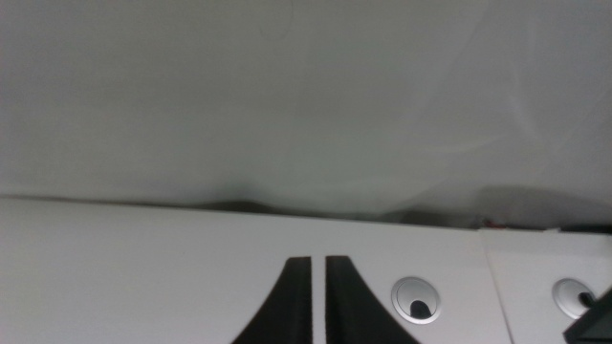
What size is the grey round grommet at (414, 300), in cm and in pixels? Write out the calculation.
Real span ≈ 5.6 cm
Edges: (392, 300), (440, 300)
Span in the image = 440 - 392 = 48 px
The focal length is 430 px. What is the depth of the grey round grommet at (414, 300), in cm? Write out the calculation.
Distance from the camera = focal length · real span / span in the image = 430 · 5.6 / 48 = 50.2 cm
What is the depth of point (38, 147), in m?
0.463
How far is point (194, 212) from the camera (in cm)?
53.5
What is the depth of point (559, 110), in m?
0.477
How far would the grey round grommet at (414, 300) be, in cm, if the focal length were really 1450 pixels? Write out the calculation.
Distance from the camera = focal length · real span / span in the image = 1450 · 5.6 / 48 = 169.2 cm
